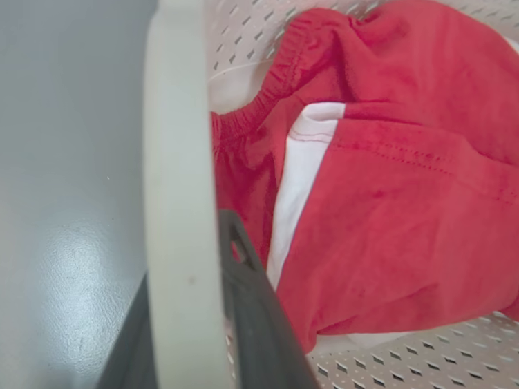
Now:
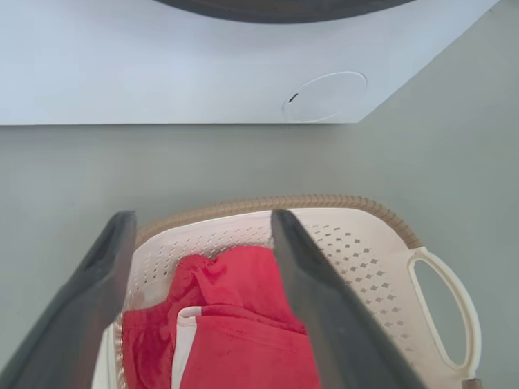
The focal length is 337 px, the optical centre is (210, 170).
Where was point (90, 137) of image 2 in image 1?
out of view
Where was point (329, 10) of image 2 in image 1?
out of view
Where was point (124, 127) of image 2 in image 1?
out of view
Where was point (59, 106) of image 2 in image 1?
out of view
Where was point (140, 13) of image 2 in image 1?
out of view
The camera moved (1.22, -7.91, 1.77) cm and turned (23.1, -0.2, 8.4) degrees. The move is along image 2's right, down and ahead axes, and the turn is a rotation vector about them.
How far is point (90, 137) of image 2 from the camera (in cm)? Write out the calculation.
In image 1: out of view, so can't triangulate
Estimated depth ≈ 40.5 cm
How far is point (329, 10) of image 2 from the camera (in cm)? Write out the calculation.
In image 1: out of view, so can't triangulate
Estimated depth ≈ 25.5 cm
